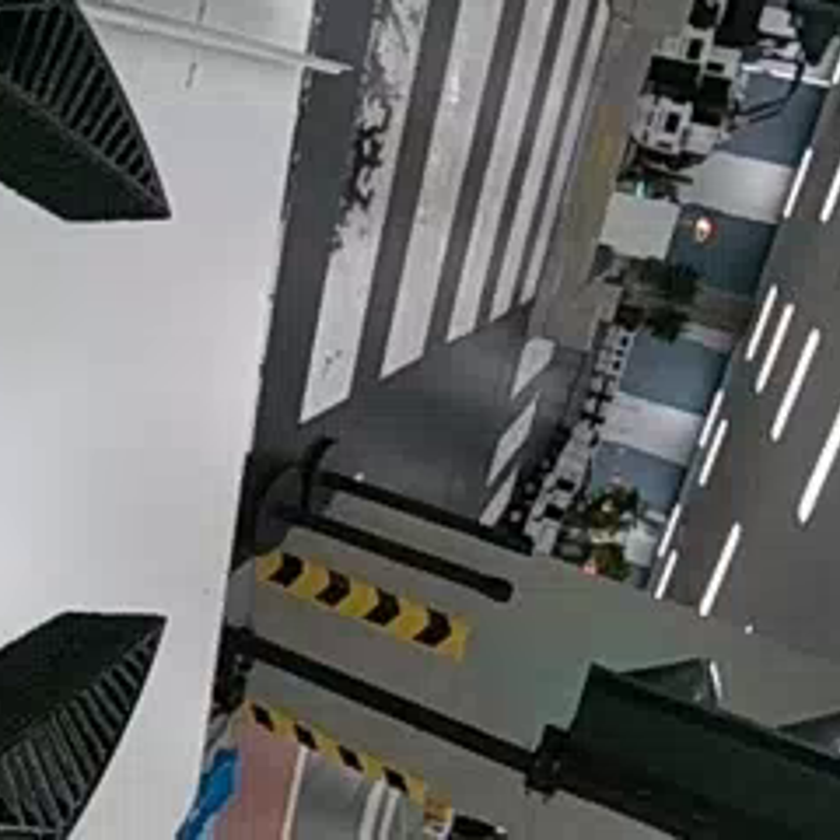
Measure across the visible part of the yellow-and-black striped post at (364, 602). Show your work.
Real size ≈ 78.0 cm
Endpoints: (262, 562), (467, 643)
Size in the image = √((467 - 262)² + (643 - 562)²) = 220 px
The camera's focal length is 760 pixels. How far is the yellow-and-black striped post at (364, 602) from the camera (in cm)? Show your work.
Depth = focal length × real size / size in the image = 760 × 78.0 / 220 = 269.5 cm
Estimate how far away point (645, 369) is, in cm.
1487.3
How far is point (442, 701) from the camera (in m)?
2.376
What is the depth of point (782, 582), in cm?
620.1
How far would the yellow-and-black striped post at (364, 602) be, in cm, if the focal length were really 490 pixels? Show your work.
Depth = focal length × real size / size in the image = 490 × 78.0 / 220 = 173.7 cm
